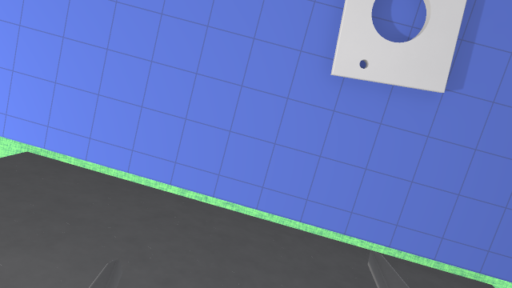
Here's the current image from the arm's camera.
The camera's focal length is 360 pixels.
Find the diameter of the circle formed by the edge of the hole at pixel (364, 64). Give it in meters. 0.007
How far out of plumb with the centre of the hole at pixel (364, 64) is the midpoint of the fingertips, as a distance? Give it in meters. 0.100
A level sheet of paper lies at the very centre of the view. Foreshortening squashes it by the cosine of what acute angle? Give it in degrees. 9
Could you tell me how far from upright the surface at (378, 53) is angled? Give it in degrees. 90
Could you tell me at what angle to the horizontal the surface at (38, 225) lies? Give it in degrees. 90
